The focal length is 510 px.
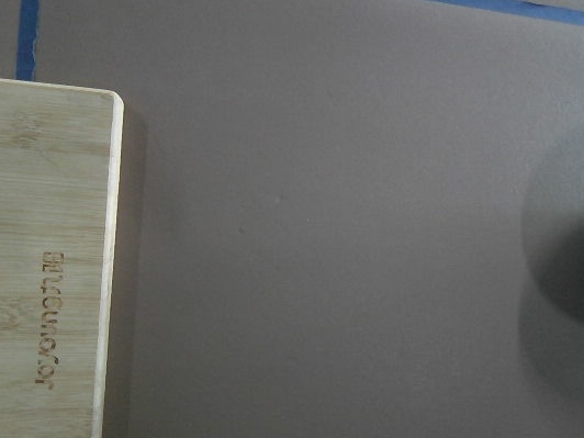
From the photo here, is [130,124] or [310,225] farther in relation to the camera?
[310,225]

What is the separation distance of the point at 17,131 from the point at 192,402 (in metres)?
0.174

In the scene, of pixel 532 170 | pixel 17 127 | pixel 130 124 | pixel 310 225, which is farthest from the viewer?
pixel 532 170

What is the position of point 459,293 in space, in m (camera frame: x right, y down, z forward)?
(0.107, 0.048, 0.325)

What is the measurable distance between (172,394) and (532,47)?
31.3cm

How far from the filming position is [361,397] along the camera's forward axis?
31.4 cm

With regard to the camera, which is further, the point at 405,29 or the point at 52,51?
the point at 405,29

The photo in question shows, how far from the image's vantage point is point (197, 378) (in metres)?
0.296

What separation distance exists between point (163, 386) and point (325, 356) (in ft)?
0.313

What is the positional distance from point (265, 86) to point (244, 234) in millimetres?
88

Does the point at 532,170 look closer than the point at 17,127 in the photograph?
No

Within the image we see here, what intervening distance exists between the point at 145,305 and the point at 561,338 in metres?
0.270

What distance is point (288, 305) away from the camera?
0.305 meters

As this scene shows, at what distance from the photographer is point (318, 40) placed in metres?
0.304

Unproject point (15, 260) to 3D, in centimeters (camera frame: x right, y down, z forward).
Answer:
(-14.0, 2.1, 26.3)

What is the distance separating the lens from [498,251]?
0.329 m

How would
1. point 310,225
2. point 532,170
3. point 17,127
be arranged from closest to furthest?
1. point 17,127
2. point 310,225
3. point 532,170

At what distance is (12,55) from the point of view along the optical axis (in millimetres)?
274

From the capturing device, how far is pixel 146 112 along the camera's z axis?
0.287m

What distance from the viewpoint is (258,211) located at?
300mm

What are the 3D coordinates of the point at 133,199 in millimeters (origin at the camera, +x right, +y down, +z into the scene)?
(-88, -11, 287)

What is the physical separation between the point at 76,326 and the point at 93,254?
0.127 ft

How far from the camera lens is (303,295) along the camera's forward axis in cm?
30.6
